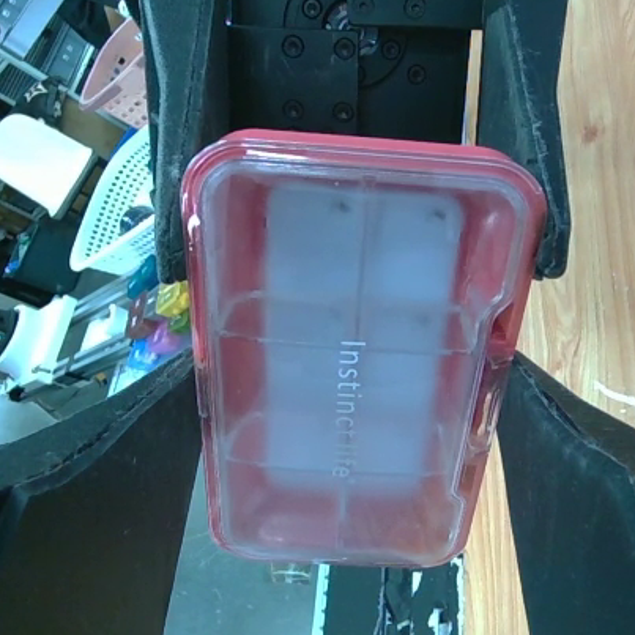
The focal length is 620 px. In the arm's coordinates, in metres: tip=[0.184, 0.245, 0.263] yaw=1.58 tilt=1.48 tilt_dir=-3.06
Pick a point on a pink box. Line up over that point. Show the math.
Pink box: at (337, 367)
Spot straight below the gripper: (353, 364)
Error right in the image ~ 0.012 m, after correcting for the viewing angle (in raw pixels, the point is left of the landing spot)
Error up in the image ~ -0.011 m
Image right, in the arm's axes = (cos(yaw), sin(yaw)) = (cos(1.58), sin(1.58)) = (-0.009, 1.000)
Image up, in the arm's axes = (-sin(yaw), cos(yaw)) = (-1.000, -0.009)
Move = error right * image right + error up * image up = 0.012 * (-0.009, 1.000) + (-0.011) * (-1.000, -0.009) = (0.011, 0.012) m
Target = tip + move = (0.184, 0.245) + (0.011, 0.012) = (0.195, 0.257) m
Distance to move = sqrt(0.011**2 + 0.012**2) = 0.016 m
Already lined up (within 0.02 m)? 0.016 < 0.02, so yes
